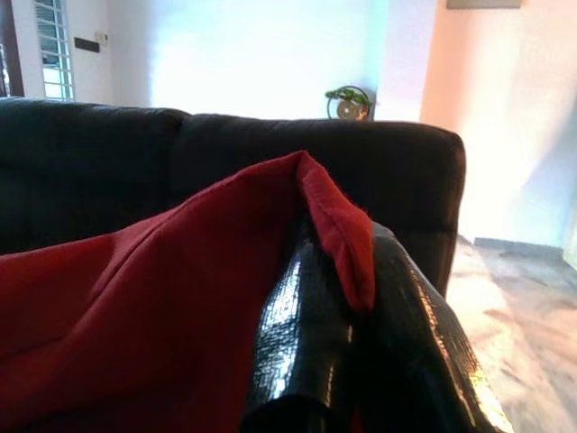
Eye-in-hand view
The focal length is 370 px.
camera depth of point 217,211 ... 9 cm
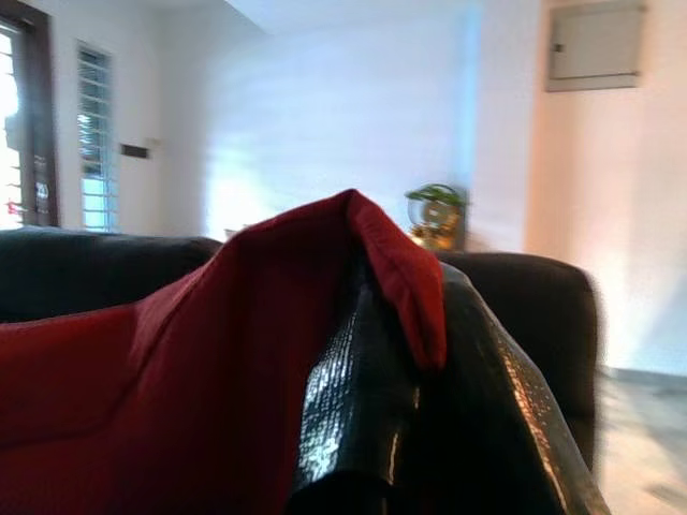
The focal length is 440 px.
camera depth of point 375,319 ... 6 cm
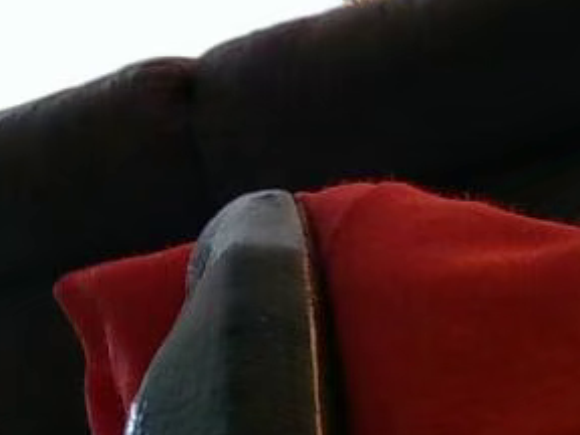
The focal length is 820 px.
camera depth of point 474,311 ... 6 cm
